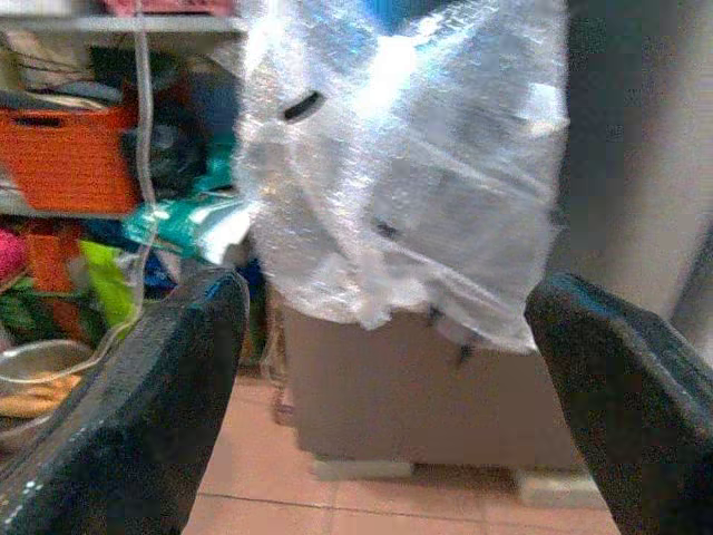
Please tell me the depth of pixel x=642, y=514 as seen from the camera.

Depth: 3 inches.

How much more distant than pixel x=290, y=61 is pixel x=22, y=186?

Depth difference is 17 inches.

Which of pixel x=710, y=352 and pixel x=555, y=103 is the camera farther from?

The farther one is pixel x=710, y=352.

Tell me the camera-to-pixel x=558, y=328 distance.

4 inches, roughly.

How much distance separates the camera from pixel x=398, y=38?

It's 16 inches away.

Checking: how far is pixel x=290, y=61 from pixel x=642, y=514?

That's roughly 18 inches.

